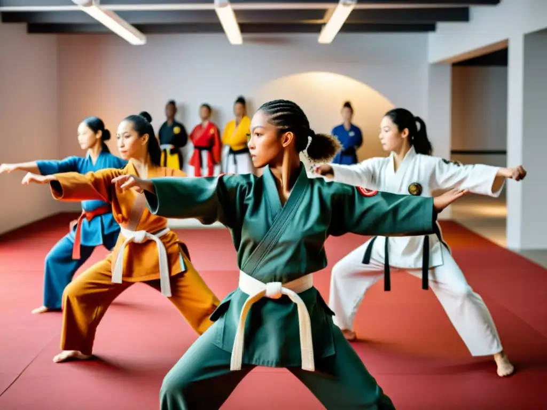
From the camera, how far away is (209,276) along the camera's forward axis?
4.94 meters

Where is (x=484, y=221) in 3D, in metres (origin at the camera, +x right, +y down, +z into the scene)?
(2.61, 0.20, 7.98)

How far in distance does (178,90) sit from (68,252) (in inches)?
201

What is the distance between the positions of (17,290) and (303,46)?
5377mm

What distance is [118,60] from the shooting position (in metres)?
8.53

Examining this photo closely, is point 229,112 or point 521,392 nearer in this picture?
point 521,392

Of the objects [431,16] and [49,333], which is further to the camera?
[431,16]

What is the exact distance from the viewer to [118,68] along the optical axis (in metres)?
8.54

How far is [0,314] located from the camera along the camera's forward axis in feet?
12.5

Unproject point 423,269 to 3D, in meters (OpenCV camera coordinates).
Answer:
(0.69, 0.30, 2.96)

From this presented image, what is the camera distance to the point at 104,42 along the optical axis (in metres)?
8.50

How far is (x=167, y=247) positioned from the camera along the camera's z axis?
2.88 meters

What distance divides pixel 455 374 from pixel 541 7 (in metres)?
3.67

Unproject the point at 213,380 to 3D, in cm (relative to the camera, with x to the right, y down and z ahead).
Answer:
(-17, 49, 179)

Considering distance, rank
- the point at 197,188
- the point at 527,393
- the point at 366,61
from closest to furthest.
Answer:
the point at 197,188 < the point at 527,393 < the point at 366,61

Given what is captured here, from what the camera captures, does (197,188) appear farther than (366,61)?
No

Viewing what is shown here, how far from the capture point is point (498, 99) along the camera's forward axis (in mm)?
11688

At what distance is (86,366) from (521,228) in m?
4.35

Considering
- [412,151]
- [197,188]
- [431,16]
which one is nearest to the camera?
[197,188]

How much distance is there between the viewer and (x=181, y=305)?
9.34 ft

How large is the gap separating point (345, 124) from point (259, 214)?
6.63 metres

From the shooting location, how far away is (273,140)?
1.85 metres

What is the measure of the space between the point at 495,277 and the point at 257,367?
102 inches
